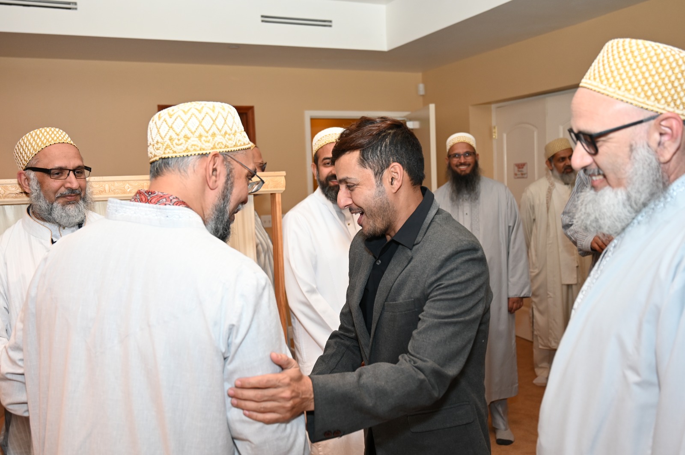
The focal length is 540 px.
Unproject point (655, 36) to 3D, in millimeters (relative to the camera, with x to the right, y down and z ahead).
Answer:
(2223, -1357, 3859)

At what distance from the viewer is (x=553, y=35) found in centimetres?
473

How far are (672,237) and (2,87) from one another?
5.57 metres

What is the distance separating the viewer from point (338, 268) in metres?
2.92

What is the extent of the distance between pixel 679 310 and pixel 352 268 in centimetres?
100

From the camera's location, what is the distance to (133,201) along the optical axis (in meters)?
1.20

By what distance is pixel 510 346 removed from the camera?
3688mm

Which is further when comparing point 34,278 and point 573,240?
point 573,240

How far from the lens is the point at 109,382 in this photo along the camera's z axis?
1.09 metres

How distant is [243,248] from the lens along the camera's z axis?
2.77m

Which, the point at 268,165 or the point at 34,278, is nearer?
the point at 34,278

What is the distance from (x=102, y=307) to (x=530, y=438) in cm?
334

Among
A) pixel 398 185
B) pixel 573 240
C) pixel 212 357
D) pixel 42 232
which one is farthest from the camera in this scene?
pixel 573 240

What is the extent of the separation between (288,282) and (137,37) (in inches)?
111

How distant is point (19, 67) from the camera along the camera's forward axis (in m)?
4.99

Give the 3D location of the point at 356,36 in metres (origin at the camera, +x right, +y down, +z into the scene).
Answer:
(0.14, -1.83, 5.22)

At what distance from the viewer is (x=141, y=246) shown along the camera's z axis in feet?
3.65

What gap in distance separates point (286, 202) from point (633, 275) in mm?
5156

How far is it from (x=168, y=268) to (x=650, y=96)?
102cm

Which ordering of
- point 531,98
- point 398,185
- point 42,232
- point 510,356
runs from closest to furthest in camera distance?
point 398,185 → point 42,232 → point 510,356 → point 531,98

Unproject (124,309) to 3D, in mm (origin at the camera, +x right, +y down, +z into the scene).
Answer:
(-435, 164, 1085)

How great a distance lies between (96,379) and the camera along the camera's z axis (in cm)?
110
